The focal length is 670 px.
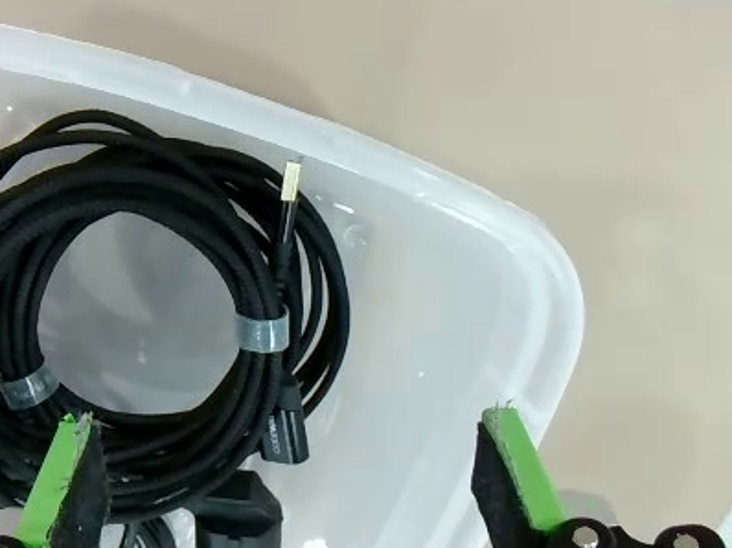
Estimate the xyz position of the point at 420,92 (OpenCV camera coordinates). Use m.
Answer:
(0.023, -0.073, 0.264)

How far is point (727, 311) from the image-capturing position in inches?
14.05

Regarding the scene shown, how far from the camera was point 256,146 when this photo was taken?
0.741ft

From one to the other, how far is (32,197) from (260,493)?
14.9cm

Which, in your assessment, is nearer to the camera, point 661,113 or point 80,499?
point 80,499

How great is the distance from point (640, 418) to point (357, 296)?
0.646 feet

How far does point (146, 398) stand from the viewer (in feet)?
0.88

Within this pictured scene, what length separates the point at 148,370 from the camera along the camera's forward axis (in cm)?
26.2

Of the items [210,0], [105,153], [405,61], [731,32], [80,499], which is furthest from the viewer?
[731,32]

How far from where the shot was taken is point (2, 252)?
178 millimetres

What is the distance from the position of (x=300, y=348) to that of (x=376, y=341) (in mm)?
67

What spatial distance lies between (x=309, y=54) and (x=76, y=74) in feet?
0.44

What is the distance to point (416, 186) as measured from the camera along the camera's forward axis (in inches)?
5.98

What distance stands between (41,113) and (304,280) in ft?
0.37

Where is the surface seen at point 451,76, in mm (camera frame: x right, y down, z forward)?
(36, -81, 266)

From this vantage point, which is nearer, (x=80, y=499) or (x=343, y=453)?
(x=80, y=499)

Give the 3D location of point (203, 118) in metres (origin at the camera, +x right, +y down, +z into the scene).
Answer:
(-0.033, -0.032, 0.133)

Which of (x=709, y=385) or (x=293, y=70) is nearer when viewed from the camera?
(x=293, y=70)

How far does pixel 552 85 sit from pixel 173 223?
0.18 metres

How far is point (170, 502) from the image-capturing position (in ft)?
0.70

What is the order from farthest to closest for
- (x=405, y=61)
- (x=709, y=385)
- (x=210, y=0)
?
1. (x=709, y=385)
2. (x=405, y=61)
3. (x=210, y=0)

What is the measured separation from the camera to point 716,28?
0.29 meters

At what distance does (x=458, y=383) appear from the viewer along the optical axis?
12.48 inches
